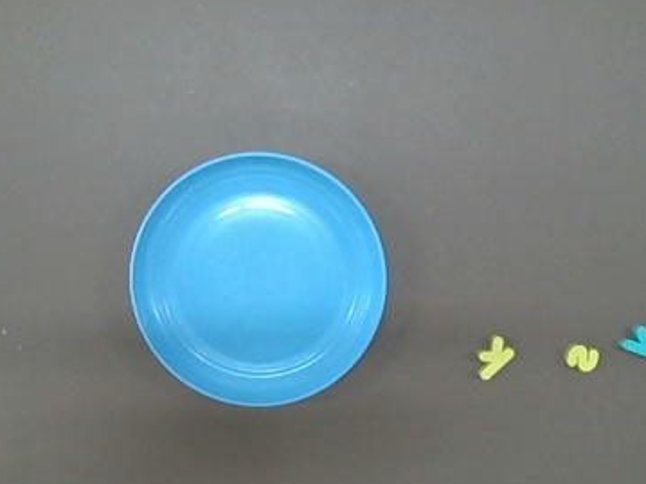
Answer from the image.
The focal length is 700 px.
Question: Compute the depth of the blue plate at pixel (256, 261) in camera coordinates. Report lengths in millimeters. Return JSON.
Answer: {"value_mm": 554}

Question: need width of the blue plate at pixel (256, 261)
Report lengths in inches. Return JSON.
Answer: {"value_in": 7.7}

